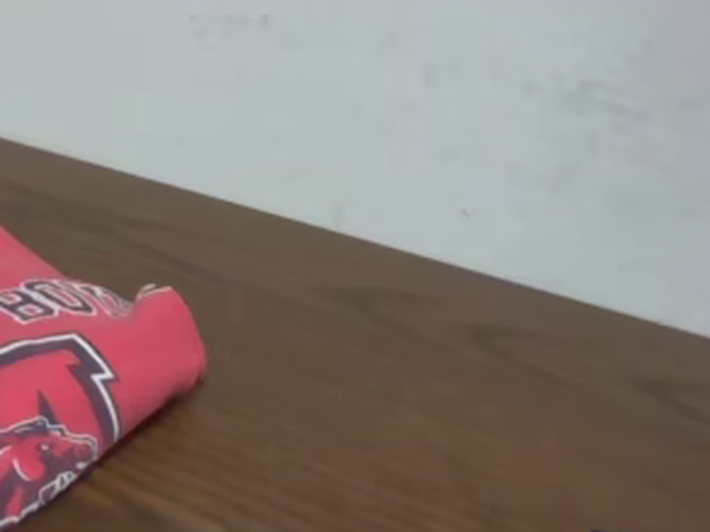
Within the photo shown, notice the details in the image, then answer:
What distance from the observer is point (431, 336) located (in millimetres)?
524

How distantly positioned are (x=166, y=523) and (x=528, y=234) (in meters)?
0.397

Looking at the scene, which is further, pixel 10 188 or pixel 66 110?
pixel 66 110

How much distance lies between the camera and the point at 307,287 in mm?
541

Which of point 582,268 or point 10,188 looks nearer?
point 10,188

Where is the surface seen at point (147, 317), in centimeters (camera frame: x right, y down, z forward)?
(-10.2, 2.5, 37.7)

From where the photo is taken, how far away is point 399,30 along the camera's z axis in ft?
1.911

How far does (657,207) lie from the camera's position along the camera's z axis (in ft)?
2.015

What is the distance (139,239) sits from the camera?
0.541 metres

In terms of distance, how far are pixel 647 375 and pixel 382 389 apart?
195 mm

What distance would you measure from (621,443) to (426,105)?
0.270 m

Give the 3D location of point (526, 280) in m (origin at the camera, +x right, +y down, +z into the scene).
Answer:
(0.127, 0.012, 0.647)

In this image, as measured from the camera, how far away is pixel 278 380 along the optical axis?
0.434 m

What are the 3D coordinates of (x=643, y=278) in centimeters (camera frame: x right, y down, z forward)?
(20.7, 1.0, 63.7)

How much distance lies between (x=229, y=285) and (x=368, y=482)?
0.611ft

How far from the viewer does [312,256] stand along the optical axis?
58.6 centimetres

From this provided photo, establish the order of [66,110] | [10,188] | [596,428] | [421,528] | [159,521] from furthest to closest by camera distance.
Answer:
[66,110] → [10,188] → [596,428] → [421,528] → [159,521]

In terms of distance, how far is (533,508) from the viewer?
1.299 feet

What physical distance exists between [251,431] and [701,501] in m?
0.234

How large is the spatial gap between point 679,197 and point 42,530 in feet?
1.614

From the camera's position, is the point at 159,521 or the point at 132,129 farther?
the point at 132,129

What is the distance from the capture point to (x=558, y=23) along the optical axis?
0.571 m

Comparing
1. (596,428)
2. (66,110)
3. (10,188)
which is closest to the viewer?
(596,428)
